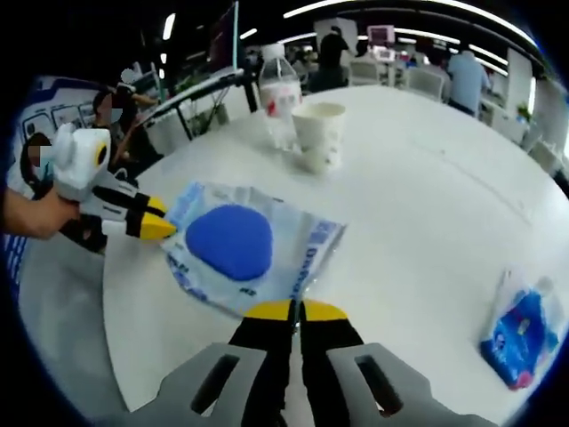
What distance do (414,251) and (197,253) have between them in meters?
0.214

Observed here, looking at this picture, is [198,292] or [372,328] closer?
[372,328]

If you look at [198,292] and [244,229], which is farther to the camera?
[244,229]

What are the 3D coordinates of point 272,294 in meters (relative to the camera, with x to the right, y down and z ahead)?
(-0.016, 0.062, 0.139)

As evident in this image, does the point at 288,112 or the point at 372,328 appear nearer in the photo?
the point at 372,328

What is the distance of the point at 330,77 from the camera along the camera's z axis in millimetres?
2648

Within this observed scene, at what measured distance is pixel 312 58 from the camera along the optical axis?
270.0 centimetres

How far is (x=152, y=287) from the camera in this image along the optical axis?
15.8cm

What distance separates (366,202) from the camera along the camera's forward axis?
197 millimetres

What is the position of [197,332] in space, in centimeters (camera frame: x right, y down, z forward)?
(-8.2, 10.0, 12.5)

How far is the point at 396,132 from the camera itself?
1.012 feet

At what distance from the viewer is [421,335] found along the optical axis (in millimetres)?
97

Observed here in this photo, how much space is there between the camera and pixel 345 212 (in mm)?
193

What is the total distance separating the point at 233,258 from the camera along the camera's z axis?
0.164 m

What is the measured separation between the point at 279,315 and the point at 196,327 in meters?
0.101

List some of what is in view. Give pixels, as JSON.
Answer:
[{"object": "blue pouch", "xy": [520, 338]}]

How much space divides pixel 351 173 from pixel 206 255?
0.201m

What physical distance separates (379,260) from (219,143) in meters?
0.394
